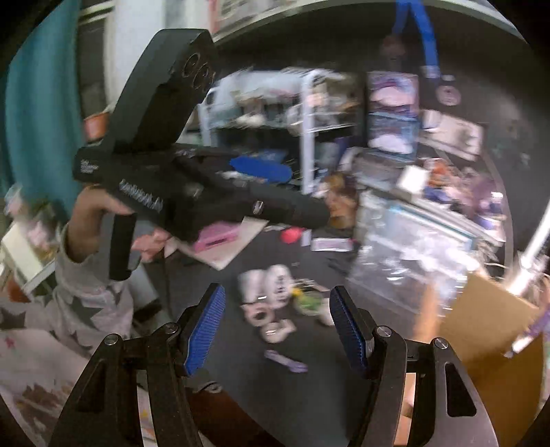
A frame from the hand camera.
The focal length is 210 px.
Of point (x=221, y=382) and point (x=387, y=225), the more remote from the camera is point (x=387, y=225).
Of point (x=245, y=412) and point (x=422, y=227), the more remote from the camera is point (x=422, y=227).
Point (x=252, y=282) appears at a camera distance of 13 inches.
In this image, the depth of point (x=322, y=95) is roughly 13 inches.
